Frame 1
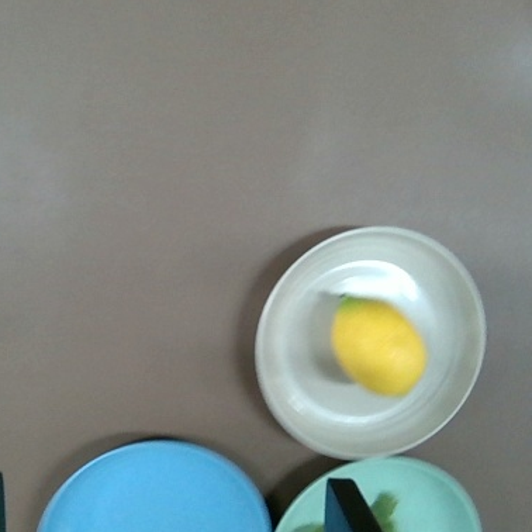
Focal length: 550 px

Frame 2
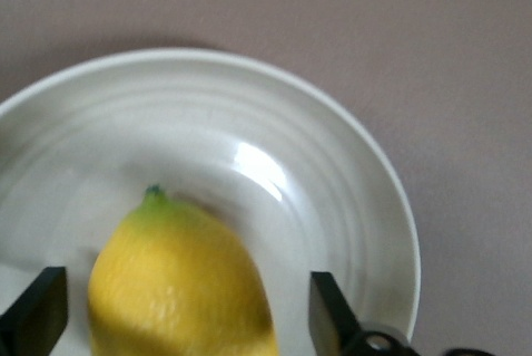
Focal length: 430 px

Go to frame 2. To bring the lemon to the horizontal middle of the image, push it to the right.
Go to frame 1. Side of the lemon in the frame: right.
